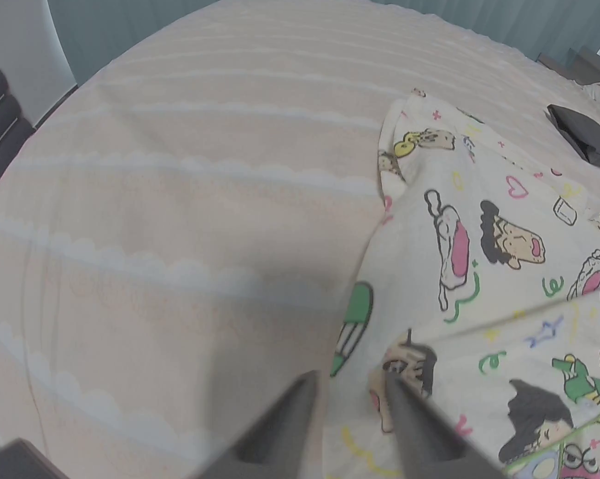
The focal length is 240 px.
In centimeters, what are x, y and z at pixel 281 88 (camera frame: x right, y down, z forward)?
(-2.3, -14.7, 21.4)

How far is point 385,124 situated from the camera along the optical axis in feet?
0.57

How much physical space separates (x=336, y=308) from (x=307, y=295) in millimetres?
15

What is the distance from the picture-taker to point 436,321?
0.320 ft

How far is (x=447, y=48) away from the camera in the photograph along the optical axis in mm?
355

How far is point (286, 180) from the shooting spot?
14.9 cm

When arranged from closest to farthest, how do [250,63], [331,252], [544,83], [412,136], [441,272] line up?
[441,272] → [331,252] → [412,136] → [250,63] → [544,83]

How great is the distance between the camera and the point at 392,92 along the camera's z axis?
216 millimetres

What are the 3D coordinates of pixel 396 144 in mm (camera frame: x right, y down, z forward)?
(64, -66, 149)

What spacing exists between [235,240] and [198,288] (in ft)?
0.10

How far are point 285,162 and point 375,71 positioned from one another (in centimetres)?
19.7

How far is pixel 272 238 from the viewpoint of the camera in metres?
0.13

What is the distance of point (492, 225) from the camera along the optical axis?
11.8cm

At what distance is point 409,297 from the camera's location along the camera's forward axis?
96 millimetres

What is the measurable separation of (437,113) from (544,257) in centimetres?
14.0

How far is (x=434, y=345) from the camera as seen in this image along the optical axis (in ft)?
0.30

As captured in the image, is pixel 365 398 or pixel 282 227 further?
pixel 282 227

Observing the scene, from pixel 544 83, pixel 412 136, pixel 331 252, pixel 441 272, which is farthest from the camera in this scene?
pixel 544 83

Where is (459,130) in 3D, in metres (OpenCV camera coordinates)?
(0.127, -0.094, 0.159)

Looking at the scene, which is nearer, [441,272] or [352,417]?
[352,417]

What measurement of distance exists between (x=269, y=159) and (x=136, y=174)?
9.9cm

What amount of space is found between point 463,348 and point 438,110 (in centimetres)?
18.4

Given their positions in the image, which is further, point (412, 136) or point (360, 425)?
point (412, 136)
